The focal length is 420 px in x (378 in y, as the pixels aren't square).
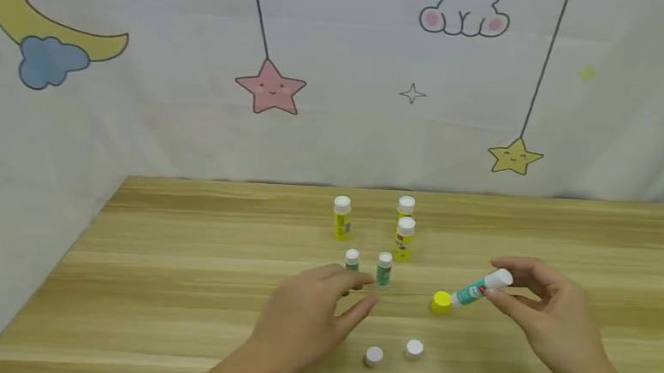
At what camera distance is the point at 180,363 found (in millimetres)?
514

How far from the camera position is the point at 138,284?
605mm

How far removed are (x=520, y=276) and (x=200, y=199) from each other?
520mm

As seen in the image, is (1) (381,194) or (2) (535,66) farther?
(1) (381,194)

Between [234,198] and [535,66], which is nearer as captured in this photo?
[535,66]

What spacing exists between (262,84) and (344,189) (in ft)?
0.811

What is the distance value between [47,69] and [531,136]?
69.9 cm

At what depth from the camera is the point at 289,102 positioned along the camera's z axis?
2.189ft

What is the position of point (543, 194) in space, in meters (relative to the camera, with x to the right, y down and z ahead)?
(0.383, 0.016, 0.719)

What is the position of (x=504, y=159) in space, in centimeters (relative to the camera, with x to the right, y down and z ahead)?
(29.3, -5.2, 67.9)

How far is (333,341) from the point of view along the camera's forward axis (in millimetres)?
401

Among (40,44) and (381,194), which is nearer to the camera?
(40,44)

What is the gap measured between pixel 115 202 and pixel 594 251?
2.558ft

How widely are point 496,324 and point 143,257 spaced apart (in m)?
0.502

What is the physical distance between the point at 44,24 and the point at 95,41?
2.21 inches

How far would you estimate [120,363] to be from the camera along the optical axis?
20.35 inches

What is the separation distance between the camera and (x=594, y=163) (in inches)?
25.69

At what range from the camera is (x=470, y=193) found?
2.437 feet

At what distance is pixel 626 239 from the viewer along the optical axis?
25.03 inches

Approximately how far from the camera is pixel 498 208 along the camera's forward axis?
70.6cm

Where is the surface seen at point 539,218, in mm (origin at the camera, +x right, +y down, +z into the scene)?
(354, 61, 680)
